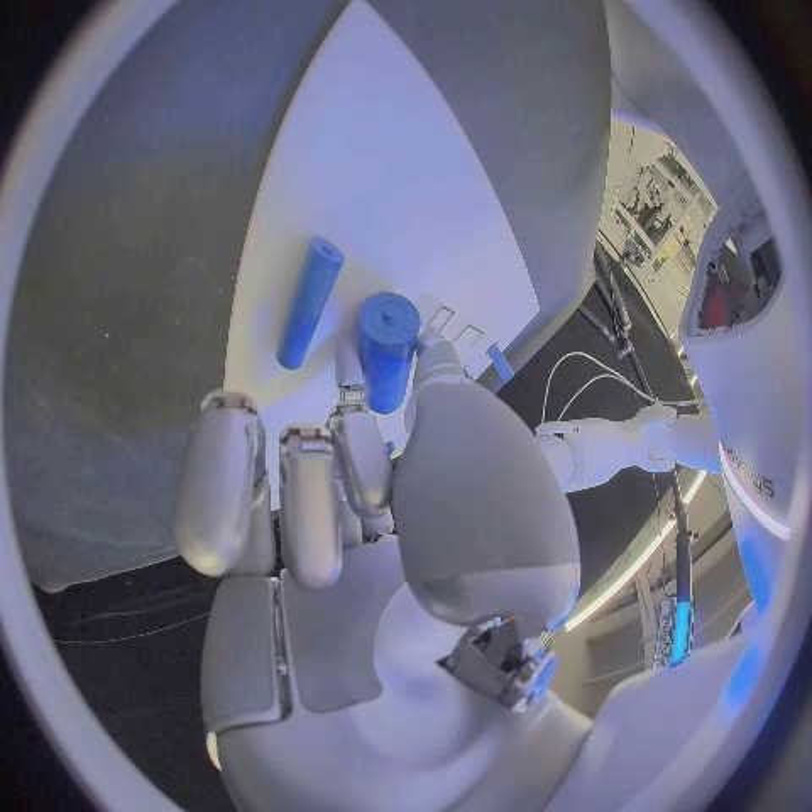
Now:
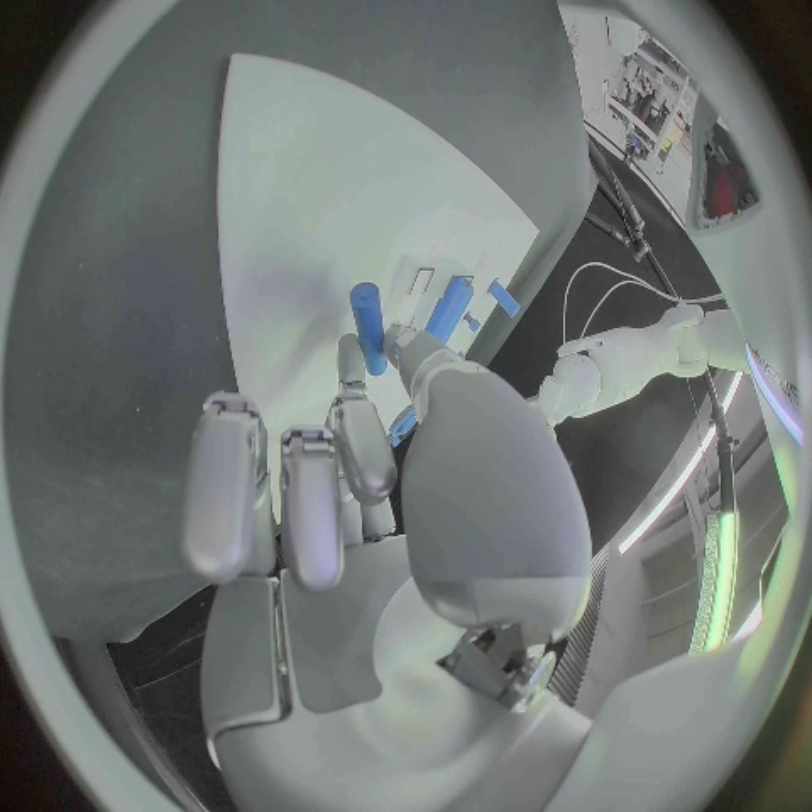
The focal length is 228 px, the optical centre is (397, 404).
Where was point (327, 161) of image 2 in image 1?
[396, 157]
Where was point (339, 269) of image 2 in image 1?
[369, 274]
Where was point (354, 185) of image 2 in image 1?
[410, 194]
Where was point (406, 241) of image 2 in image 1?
[435, 274]
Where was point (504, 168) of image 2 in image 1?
[530, 240]
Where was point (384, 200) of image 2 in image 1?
[430, 224]
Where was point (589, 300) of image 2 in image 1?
[570, 386]
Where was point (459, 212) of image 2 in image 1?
[485, 266]
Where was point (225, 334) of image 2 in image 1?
[231, 290]
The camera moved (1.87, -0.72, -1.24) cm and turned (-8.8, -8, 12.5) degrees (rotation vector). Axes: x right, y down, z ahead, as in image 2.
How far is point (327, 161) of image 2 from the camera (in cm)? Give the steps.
Match in image 1: (396, 157)
Lens distortion: too large to triangulate
Estimated depth ≈ 6.9 cm
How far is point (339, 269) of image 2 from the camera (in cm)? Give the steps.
Match in image 1: (369, 274)
Lens distortion: too large to triangulate
Estimated depth ≈ 11.2 cm
